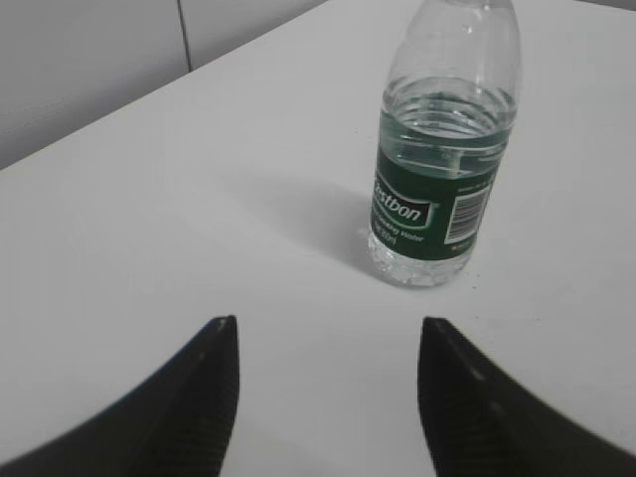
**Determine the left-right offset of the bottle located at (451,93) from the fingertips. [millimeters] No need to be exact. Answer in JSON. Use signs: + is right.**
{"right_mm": 52}

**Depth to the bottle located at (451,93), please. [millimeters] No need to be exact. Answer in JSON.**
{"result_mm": 202}

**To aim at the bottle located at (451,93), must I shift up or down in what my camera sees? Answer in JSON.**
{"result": "up"}

